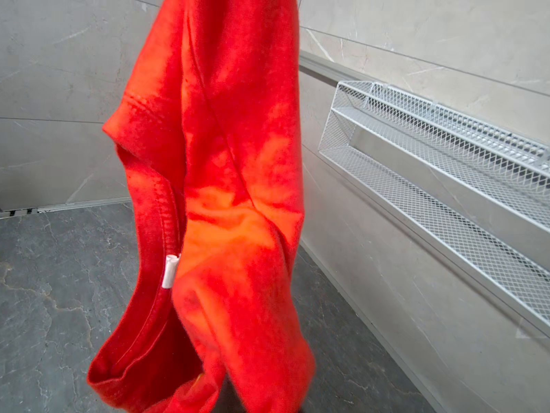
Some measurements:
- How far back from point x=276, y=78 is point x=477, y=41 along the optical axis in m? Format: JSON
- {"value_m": 0.256}
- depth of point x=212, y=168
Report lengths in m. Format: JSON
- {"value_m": 0.139}
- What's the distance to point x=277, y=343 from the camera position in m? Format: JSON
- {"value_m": 0.110}
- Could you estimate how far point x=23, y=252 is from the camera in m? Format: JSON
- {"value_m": 0.430}
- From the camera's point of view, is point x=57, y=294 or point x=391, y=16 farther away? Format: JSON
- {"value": "point x=391, y=16"}
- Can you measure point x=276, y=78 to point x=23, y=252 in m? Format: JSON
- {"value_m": 0.615}
